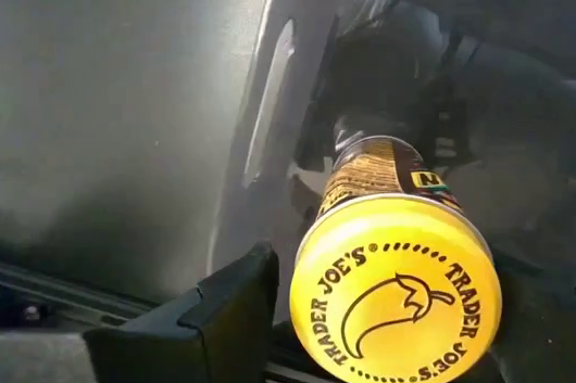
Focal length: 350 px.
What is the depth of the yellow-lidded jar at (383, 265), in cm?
8.0
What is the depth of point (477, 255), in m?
0.074
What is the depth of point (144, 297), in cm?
22.8
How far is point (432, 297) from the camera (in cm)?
7.6
